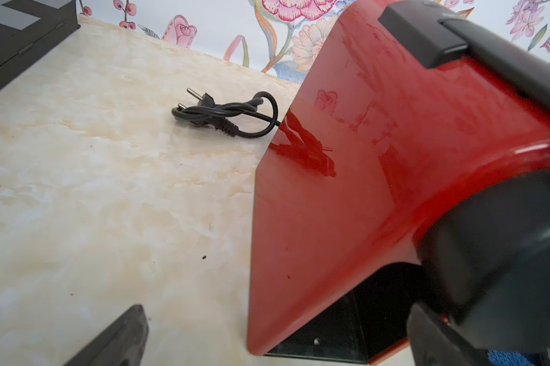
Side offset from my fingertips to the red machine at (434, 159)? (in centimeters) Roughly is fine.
Laterally, the red machine at (434, 159) lies away from the gripper tips by 5 centimeters to the right.

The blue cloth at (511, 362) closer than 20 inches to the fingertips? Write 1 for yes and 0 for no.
1

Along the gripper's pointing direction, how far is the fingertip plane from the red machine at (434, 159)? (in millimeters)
Measured along the approach axis, the fingertips are short of the red machine at (434, 159) by 22 millimeters.

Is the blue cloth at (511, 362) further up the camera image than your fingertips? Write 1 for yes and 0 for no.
0.

